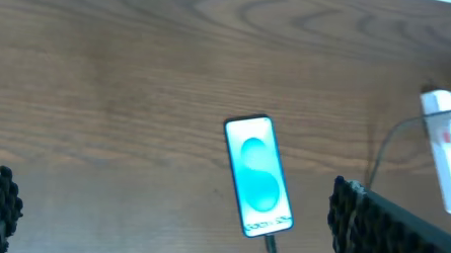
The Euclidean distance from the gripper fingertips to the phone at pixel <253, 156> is 39 centimetres.
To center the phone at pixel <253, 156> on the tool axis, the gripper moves 11 centimetres right and 23 centimetres down.
